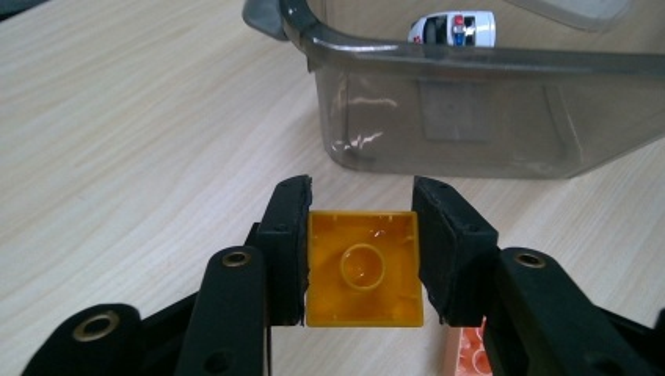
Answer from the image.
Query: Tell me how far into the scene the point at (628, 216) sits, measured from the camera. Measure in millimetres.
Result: 240 millimetres.
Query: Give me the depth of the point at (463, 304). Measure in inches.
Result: 3.1 inches.
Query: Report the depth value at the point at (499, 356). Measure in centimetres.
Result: 6.6 centimetres.
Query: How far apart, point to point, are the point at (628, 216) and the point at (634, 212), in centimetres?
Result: 0.7 centimetres.
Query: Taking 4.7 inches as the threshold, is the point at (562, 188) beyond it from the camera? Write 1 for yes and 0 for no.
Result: 1
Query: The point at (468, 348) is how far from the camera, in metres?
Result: 0.184 metres.
